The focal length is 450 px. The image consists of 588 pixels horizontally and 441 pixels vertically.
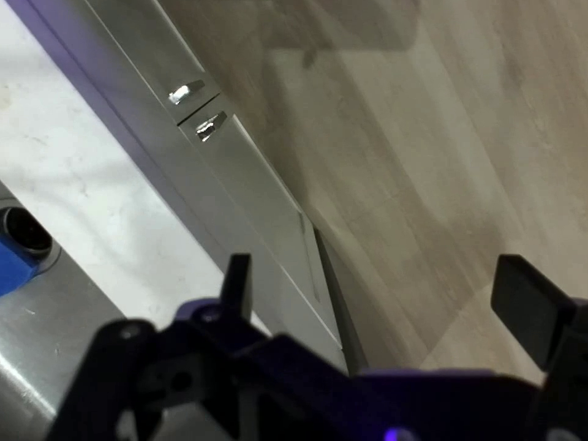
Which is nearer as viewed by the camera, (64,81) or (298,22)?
(64,81)

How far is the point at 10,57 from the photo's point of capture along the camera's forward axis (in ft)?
1.054

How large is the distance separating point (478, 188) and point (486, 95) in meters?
0.270

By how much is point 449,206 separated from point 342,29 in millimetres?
603

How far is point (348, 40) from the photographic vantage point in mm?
1192

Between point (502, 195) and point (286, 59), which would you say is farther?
point (502, 195)

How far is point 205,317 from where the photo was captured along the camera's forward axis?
11.3 centimetres

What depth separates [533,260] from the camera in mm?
1435

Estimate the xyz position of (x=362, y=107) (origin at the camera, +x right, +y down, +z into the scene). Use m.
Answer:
(0.190, -0.315, 1.258)

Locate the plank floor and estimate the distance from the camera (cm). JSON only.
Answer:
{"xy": [442, 152], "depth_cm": 130.7}

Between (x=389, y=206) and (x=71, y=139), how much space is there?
1.121 meters

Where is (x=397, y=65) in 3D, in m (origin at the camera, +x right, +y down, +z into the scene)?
(0.279, -0.417, 1.218)

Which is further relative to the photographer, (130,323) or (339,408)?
(130,323)

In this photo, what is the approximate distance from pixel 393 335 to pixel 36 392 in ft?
3.668

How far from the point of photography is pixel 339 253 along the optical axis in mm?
1421

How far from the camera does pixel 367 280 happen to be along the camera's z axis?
4.766ft

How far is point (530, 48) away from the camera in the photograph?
3.967 feet

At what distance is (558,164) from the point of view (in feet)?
4.347
